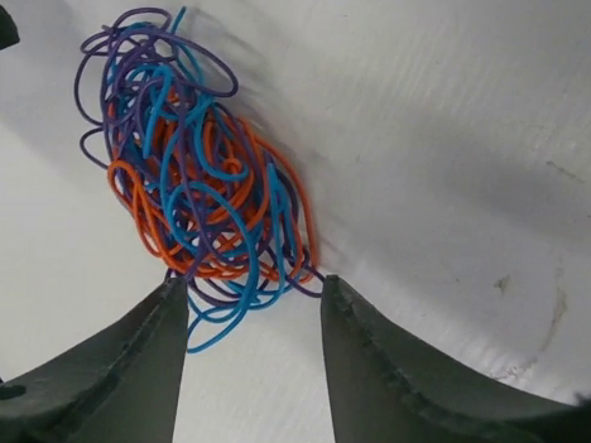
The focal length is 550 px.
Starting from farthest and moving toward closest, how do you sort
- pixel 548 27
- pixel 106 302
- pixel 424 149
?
pixel 106 302 → pixel 424 149 → pixel 548 27

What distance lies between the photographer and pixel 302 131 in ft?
0.629

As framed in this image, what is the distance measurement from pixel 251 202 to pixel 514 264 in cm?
8.6

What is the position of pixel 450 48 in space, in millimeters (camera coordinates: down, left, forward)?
(-51, -44, 162)

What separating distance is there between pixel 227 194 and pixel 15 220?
0.178 metres

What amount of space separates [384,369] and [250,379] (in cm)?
14.6

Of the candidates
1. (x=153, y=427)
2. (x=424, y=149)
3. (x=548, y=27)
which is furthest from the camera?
(x=424, y=149)

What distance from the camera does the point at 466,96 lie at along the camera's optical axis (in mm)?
161

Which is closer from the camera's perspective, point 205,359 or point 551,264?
point 551,264

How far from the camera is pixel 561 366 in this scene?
0.159m

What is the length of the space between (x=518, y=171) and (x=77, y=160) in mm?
200

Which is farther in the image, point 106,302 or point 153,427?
point 106,302

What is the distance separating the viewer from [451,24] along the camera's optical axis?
16.1 centimetres

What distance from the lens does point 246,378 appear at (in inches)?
8.70

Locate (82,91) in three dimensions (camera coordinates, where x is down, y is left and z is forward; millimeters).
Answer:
(-62, 102, 251)

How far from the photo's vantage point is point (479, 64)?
15.9 cm

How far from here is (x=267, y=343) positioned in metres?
0.213

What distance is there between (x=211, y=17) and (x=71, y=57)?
0.088 meters

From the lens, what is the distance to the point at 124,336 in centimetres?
9.6

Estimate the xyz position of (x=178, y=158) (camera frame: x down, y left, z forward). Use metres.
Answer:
(-0.021, 0.040, 0.179)

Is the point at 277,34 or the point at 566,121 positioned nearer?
the point at 566,121

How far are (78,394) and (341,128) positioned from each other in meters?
0.134

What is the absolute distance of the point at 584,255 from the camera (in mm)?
152
